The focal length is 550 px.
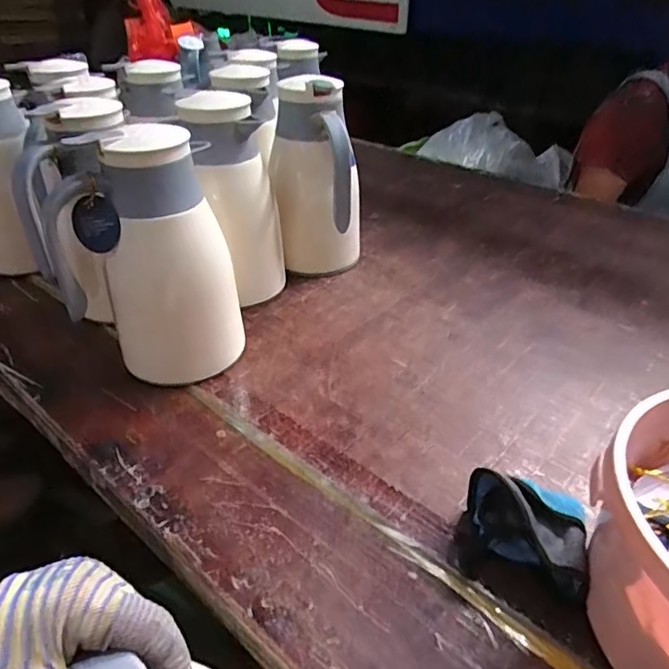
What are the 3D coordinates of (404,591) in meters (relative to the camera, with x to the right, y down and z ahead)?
(0.053, 0.194, 0.413)

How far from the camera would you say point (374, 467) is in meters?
0.508

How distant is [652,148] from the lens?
117.7cm

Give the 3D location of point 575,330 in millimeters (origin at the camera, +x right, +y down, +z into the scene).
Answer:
(304, -5, 688)

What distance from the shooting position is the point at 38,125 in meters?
0.716

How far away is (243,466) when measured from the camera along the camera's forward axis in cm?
51.0

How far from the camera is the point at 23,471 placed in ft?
3.481

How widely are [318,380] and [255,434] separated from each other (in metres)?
0.100

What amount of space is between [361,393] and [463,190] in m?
0.641

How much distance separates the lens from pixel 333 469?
0.506 meters

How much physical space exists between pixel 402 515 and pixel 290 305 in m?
0.348

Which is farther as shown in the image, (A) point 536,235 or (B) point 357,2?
(B) point 357,2

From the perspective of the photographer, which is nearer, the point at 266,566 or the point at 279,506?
the point at 266,566

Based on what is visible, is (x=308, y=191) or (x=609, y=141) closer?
(x=308, y=191)

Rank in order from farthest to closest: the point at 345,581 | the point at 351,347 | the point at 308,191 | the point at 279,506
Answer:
the point at 308,191 > the point at 351,347 > the point at 279,506 > the point at 345,581

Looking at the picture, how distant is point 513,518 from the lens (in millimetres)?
414

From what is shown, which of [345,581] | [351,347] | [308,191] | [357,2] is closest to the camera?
[345,581]

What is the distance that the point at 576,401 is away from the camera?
585 mm

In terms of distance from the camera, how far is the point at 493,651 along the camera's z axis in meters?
0.380

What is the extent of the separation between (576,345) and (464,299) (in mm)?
153

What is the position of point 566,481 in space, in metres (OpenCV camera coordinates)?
(0.214, 0.135, 0.503)

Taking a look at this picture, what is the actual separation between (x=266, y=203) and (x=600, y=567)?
52.4 cm

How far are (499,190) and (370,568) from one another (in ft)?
2.776
